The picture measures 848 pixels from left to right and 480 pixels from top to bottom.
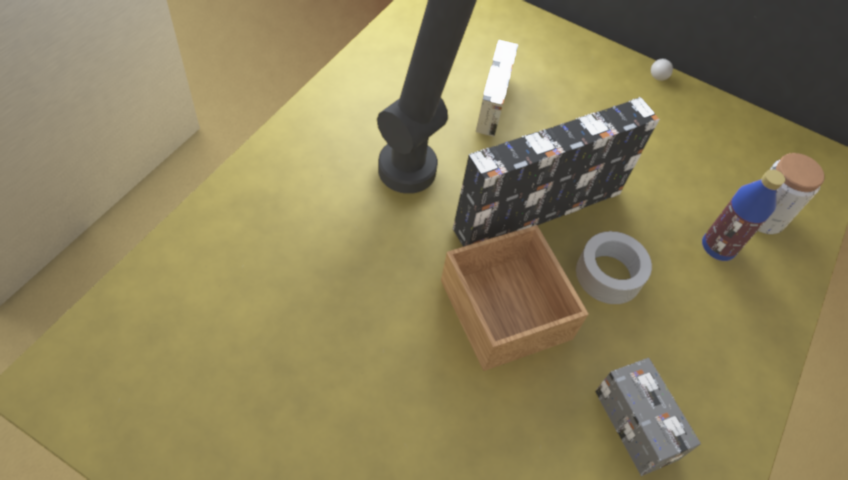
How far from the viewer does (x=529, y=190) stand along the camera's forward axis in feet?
3.629

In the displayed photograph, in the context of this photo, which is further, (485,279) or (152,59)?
(152,59)

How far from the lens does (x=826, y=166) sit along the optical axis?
136.6 cm

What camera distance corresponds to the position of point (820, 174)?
1.165 metres

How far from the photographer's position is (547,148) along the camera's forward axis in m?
1.061

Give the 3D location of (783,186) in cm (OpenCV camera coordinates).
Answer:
(59.9, -8.9, 116.7)

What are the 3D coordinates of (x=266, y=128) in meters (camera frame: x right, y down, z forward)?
(-0.291, -0.206, 1.294)

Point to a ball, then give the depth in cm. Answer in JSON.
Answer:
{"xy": [661, 69], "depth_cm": 142.8}

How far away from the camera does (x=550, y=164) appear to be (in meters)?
1.070

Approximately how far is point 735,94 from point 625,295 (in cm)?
62.8

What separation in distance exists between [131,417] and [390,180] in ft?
1.810

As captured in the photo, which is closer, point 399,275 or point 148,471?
point 148,471

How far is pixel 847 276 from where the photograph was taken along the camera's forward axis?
231.9cm

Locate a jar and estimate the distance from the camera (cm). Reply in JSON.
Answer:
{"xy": [793, 190], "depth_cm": 116.1}

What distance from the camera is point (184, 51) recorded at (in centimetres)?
262.5

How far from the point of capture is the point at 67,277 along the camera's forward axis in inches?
81.36

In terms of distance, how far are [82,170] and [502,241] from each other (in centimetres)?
145.2

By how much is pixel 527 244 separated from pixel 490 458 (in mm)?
348

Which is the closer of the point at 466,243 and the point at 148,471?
the point at 148,471
